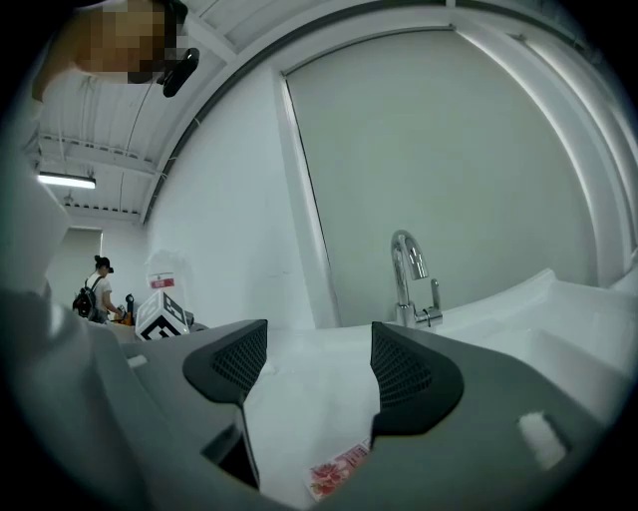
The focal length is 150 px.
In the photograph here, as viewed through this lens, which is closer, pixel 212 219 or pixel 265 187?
pixel 265 187

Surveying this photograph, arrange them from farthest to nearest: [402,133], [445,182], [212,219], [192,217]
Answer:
1. [192,217]
2. [212,219]
3. [402,133]
4. [445,182]

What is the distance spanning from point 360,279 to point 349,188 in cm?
35.6

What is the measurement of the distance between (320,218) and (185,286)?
1.086 meters

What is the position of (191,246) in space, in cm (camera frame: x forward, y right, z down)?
(81.8, -84.2, -3.3)

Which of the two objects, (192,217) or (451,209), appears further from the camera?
(192,217)

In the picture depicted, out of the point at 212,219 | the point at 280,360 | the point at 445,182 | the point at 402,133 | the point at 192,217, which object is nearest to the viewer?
the point at 280,360

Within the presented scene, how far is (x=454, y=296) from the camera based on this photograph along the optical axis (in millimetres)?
397

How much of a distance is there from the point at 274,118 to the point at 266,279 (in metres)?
0.722

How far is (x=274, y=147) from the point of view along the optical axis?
0.534 metres

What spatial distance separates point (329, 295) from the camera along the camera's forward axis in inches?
21.69

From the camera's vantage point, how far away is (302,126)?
2.185 feet

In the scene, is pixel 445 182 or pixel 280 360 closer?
pixel 280 360

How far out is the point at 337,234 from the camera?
577 millimetres

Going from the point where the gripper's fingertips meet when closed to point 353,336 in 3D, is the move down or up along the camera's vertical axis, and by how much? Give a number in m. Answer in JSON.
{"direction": "down", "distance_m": 0.178}

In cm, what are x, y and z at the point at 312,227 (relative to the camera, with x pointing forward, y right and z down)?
(57.6, -2.8, -9.3)

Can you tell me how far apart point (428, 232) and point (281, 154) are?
606 mm

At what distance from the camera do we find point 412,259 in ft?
0.606

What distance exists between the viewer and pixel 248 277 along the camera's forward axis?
56.3cm

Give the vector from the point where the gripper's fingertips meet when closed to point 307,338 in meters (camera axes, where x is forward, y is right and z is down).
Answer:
(0.308, -0.030, 0.211)

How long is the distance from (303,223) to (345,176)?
0.263 meters

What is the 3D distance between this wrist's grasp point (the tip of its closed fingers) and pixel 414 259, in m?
0.159

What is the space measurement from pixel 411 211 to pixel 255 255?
0.590 metres

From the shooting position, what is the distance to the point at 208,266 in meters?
0.707

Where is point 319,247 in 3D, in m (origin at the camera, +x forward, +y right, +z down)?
(0.577, -0.001, -0.016)

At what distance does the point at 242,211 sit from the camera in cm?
59.1

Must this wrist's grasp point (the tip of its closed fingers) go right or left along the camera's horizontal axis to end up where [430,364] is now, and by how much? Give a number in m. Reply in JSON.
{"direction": "right", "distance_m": 0.048}
